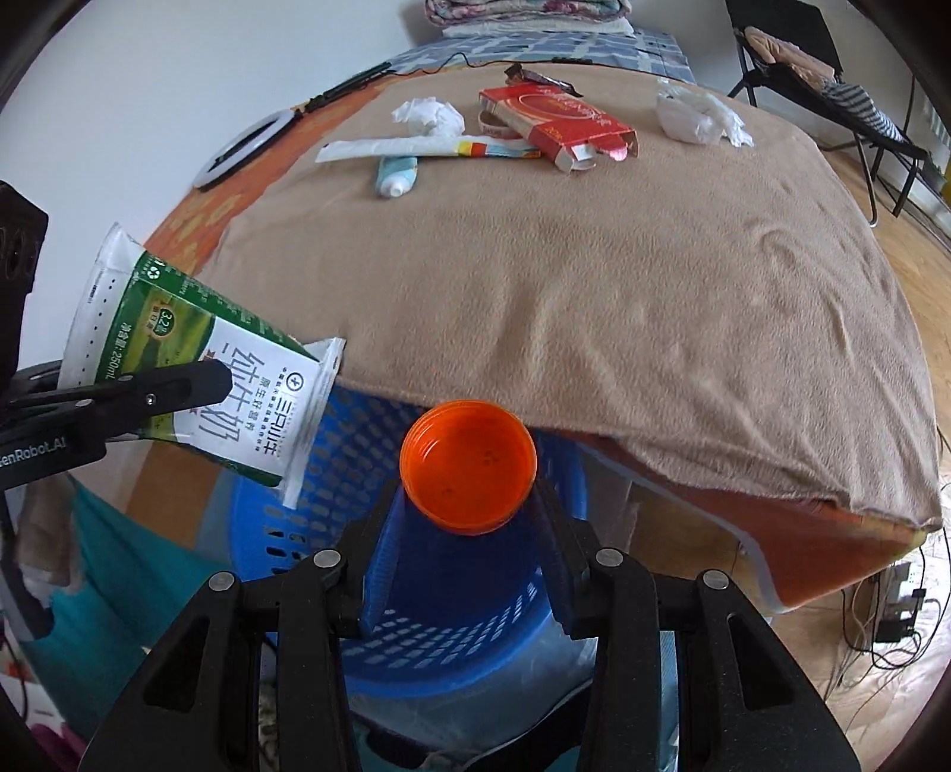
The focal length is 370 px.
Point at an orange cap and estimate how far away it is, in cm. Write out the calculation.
Position in the image: (467, 456)
Edges: (416, 422), (520, 505)
Size in the image = sqrt((520 - 416)^2 + (505 - 422)^2) = 133 px
Actual size ≈ 4.7 cm
Depth = focal length * actual size / size in the image = 370 * 4.7 / 133 = 13.1 cm
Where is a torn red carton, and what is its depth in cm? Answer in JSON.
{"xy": [569, 129], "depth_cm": 21.7}
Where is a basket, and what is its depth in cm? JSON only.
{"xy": [467, 601], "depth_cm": 34.2}
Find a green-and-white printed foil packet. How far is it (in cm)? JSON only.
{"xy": [279, 414], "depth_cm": 15.3}
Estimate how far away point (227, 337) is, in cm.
13.1
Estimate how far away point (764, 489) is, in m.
0.121
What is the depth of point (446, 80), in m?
0.394
